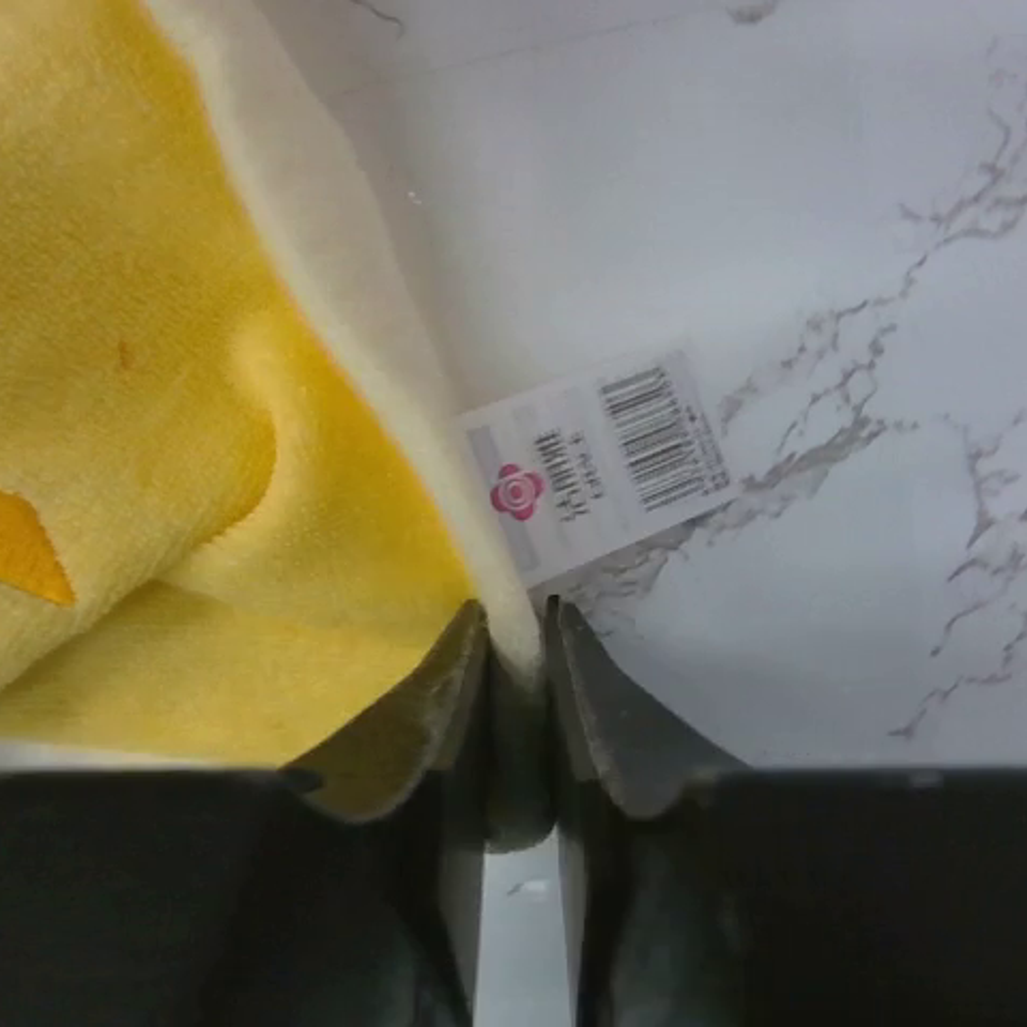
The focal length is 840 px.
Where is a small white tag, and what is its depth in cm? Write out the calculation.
Location: (602, 458)
Edge pixels: (493, 502), (709, 418)
Apparent size = √((709 - 493)² + (502 - 418)²) = 232 px
Real size ≈ 4.1 cm
Distance from the camera = focal length · real size / apparent size = 840 · 4.1 / 232 = 14.8 cm
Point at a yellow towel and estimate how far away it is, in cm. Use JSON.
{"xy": [170, 514], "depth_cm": 13.4}
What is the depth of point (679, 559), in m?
0.15
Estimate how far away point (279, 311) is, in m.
0.14
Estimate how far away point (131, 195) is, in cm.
12.8
